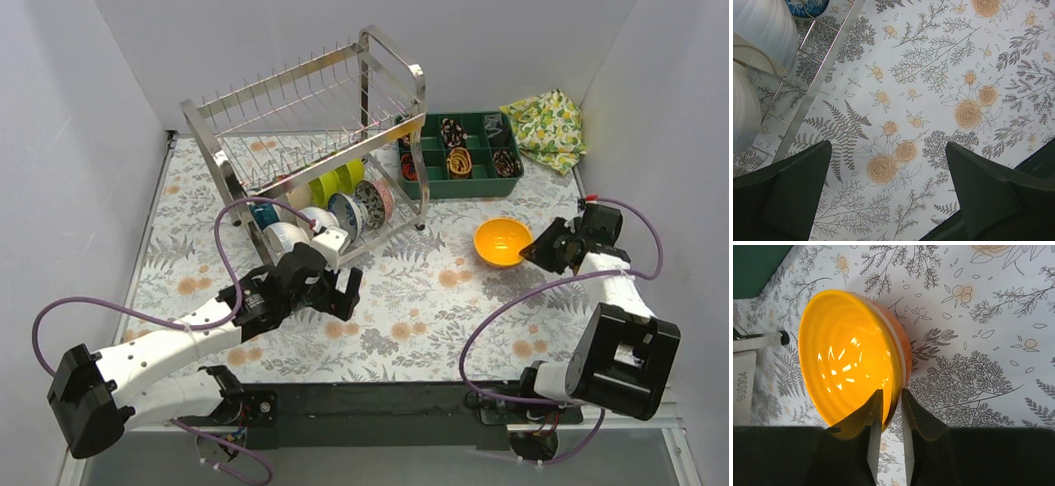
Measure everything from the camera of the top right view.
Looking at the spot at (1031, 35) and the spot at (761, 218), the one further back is the spot at (1031, 35).
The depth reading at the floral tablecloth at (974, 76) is 28.8 centimeters.
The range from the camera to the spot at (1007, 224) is 7.2 centimeters.
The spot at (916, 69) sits 27.6 centimeters from the camera.
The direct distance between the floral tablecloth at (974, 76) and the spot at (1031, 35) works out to 11.6 centimeters.
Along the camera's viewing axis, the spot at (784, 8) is 15.3 centimeters out.
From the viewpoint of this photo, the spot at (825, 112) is 26.0 centimeters away.
